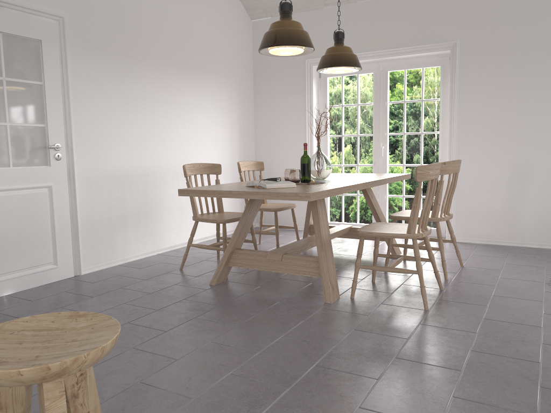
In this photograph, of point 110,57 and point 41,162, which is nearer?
point 41,162

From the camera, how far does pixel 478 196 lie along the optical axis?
4.94 m

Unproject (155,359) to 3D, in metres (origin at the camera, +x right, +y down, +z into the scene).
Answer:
(-0.58, 0.74, 2.31)

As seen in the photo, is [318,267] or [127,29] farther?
[127,29]

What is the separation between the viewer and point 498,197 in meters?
4.84

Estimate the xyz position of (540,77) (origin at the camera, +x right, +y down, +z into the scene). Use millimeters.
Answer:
(2525, -1233, 4546)

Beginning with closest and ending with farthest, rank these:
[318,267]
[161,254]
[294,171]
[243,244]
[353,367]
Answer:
[353,367]
[318,267]
[294,171]
[161,254]
[243,244]

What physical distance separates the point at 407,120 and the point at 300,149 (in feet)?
4.30

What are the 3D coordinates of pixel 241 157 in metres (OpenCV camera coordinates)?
(-0.42, -0.62, 5.97)

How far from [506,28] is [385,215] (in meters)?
2.30

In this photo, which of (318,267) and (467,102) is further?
(467,102)

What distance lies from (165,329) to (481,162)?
3.68 metres

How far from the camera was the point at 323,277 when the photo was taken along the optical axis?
318 centimetres

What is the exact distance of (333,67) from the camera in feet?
13.8

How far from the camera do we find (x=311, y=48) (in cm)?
338

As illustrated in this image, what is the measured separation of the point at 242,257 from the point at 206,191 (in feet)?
2.24

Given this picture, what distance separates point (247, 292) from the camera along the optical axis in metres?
3.39

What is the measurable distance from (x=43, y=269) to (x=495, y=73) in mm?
4482

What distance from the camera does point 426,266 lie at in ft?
13.2

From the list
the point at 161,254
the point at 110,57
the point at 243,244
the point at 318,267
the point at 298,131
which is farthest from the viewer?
the point at 298,131

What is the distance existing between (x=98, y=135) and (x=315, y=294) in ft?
7.51

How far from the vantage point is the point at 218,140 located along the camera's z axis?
5.53m

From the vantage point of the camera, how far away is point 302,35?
3.32 m
